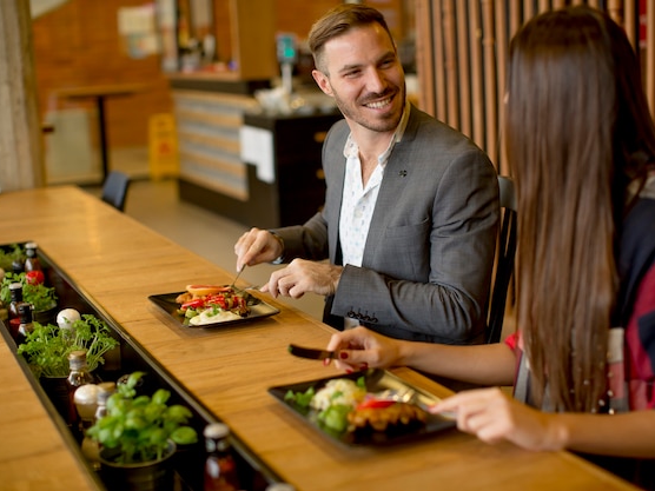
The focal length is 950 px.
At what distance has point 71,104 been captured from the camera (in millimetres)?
12308

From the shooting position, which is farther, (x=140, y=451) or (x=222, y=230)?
(x=222, y=230)

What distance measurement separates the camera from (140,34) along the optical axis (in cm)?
1322

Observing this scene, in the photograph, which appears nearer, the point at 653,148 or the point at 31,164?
the point at 653,148

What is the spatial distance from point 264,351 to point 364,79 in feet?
2.52

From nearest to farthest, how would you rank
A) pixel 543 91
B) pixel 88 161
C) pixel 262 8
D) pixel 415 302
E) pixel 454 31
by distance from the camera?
pixel 543 91 < pixel 415 302 < pixel 454 31 < pixel 262 8 < pixel 88 161

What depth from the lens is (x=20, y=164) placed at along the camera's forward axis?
15.9 feet

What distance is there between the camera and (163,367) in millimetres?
1866

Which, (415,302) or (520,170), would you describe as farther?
(415,302)

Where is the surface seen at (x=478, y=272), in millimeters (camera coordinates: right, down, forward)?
(349, 63, 2190)

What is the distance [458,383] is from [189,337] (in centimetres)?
62

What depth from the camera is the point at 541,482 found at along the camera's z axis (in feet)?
4.29

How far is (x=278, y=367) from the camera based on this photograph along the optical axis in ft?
6.09

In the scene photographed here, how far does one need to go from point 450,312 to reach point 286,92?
5.09 meters

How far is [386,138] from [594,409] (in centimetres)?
110

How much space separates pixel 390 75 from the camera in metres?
2.36

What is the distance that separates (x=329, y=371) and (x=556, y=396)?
46 centimetres

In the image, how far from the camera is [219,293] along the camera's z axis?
2.28m

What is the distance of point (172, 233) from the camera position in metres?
7.66

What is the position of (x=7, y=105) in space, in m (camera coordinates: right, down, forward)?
(-1.60, -0.70, 4.77)

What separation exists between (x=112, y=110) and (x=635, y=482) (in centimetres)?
1230

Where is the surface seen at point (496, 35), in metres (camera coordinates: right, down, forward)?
(0.80, -0.99, 4.48)

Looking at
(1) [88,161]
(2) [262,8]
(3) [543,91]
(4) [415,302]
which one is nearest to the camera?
(3) [543,91]
